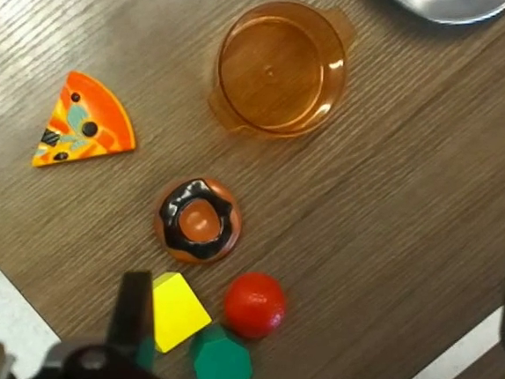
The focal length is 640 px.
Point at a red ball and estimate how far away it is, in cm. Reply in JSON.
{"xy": [252, 300], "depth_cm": 43.0}
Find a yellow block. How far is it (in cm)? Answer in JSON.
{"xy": [182, 316], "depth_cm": 43.3}
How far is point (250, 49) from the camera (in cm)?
44.0
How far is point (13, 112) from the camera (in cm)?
43.3
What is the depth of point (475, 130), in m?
0.468
